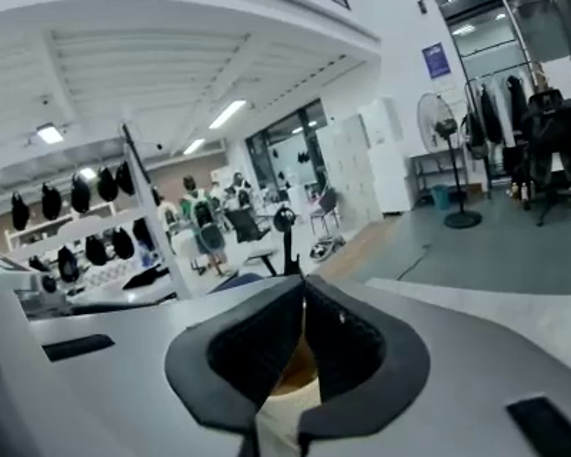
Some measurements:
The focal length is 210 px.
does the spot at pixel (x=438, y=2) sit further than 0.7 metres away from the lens Yep.
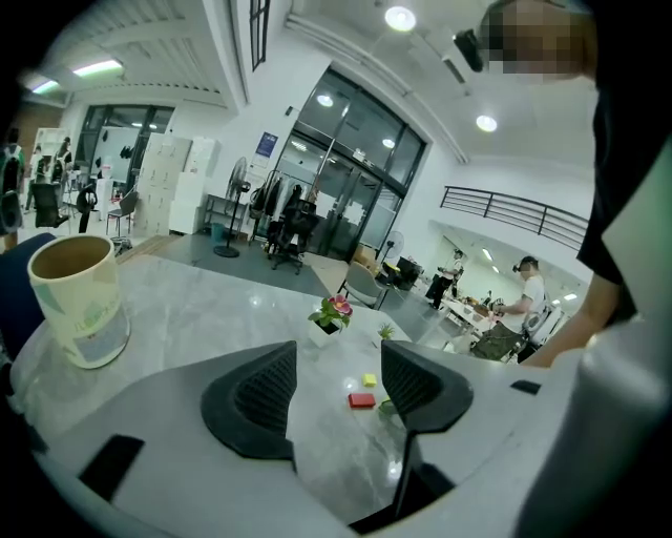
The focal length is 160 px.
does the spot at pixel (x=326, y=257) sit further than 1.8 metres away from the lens Yep.
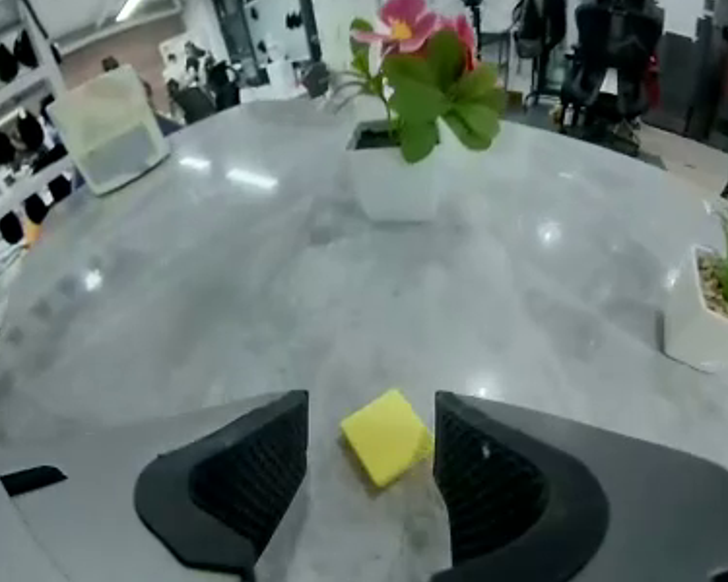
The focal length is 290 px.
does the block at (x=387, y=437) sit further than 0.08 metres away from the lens Yep.
